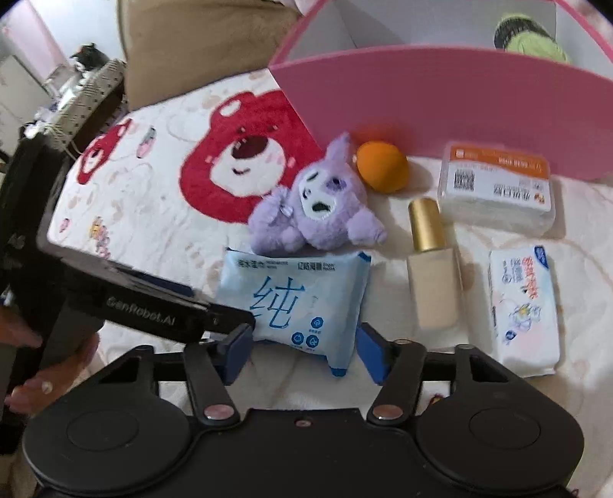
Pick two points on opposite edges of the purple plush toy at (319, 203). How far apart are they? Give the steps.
Physical size ≈ 9.7 cm
Edge pixels: (250, 230), (364, 187)
Size in the image = √((364 − 250)² + (230 − 187)²) = 122 px
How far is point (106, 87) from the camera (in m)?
0.925
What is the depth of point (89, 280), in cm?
10.6
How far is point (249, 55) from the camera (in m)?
0.362
